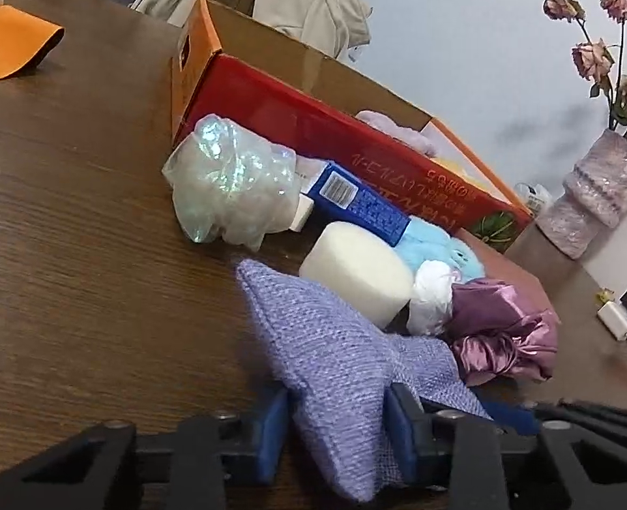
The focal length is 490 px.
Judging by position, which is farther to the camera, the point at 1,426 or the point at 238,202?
the point at 238,202

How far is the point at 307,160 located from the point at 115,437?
223mm

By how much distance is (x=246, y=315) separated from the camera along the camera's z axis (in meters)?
0.21

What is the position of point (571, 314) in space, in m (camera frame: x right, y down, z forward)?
(0.310, 0.070, 0.523)

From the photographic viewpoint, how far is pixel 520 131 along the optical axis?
1.08 metres

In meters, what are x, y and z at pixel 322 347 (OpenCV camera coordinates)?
(0.003, 0.029, 0.153)

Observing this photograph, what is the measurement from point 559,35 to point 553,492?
1.27 m

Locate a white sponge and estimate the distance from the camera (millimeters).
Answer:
(356,272), 239 millimeters

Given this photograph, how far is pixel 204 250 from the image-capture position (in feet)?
0.77

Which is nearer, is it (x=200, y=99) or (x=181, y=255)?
(x=181, y=255)

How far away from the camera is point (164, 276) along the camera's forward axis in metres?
0.21

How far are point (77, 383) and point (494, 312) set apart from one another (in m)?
0.19

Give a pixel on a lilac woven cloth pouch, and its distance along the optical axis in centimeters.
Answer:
(328, 353), 15.2 centimeters

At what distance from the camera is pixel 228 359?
0.619 ft

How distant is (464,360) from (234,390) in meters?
0.13

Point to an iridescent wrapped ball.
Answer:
[229,187]

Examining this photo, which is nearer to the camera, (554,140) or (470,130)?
(554,140)

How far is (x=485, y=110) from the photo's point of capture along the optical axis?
3.927 ft

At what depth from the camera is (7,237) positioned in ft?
0.55

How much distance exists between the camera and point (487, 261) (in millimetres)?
364
